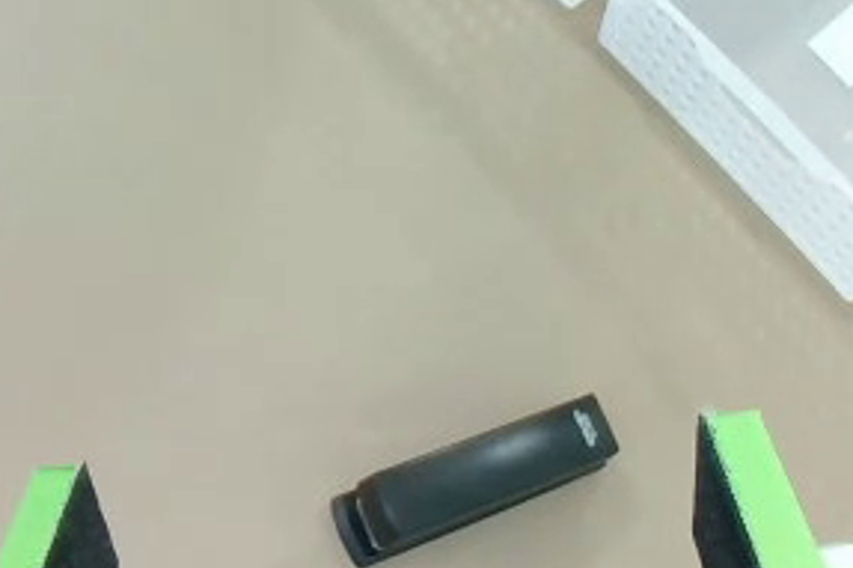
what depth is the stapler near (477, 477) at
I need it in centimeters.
Roughly 41.3 cm
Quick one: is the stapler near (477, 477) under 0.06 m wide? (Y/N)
Y
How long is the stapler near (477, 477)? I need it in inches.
Roughly 4.7 in
